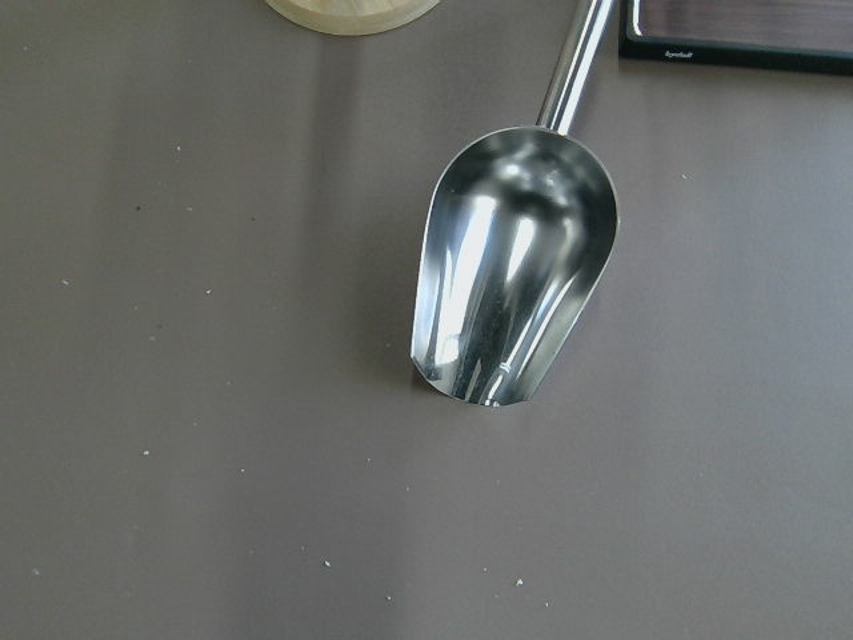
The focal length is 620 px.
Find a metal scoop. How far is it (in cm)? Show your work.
Location: (523, 220)
Opposite edges: (440, 179), (616, 218)
Size in pixels = √((616 − 440)² + (218 − 179)²) = 180 px
Real size ≈ 9.1 cm
Depth = focal length × real size / size in pixels = 620 × 9.1 / 180 = 31.3 cm
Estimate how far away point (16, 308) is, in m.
0.358
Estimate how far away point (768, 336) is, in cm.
34.1
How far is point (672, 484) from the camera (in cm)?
33.0
